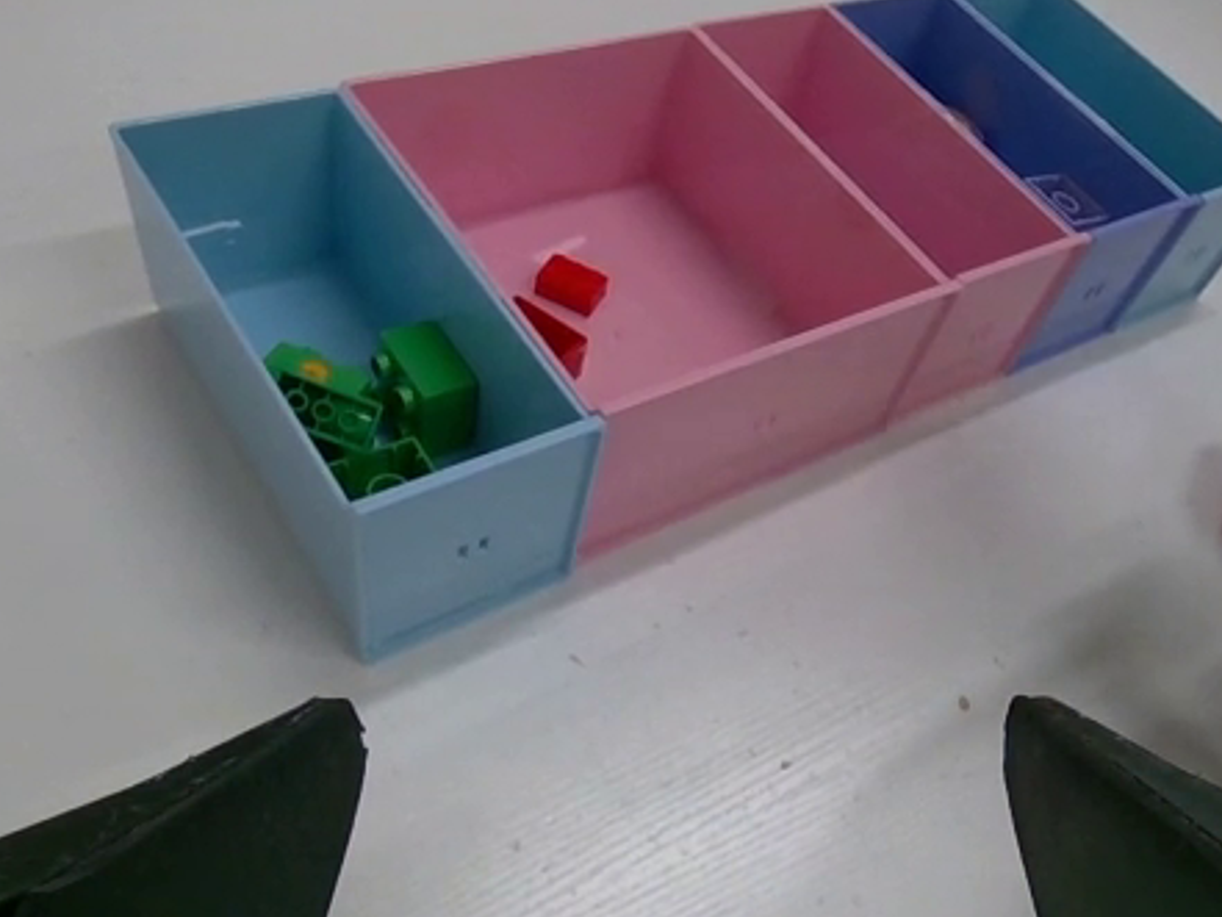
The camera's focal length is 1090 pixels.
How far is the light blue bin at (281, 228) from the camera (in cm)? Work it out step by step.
Real span ≈ 18.0 cm
Edges: (229, 109), (514, 598)
Span in pixels = √((514 − 229)² + (598 − 109)²) = 566 px
Distance from the camera = focal length × real span ÷ span in pixels = 1090 × 18.0 ÷ 566 = 34.7 cm
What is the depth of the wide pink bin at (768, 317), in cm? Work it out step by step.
Real span ≈ 17.9 cm
Edges: (578, 49), (792, 466)
Span in pixels = √((792 − 578)² + (466 − 49)²) = 469 px
Distance from the camera = focal length × real span ÷ span in pixels = 1090 × 17.9 ÷ 469 = 41.6 cm
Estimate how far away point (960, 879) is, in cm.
33.2
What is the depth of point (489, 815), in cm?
30.9
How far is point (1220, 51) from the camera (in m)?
0.712
